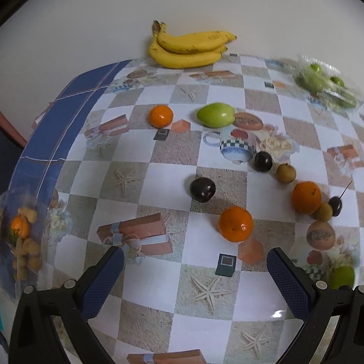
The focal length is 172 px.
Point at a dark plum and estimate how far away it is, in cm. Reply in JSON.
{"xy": [202, 189], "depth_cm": 19.1}
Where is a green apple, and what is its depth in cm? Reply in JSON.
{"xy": [215, 115], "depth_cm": 21.9}
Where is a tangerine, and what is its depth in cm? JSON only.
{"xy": [235, 223], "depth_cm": 16.7}
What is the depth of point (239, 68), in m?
0.310
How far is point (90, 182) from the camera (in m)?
0.234
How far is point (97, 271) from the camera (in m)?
0.074
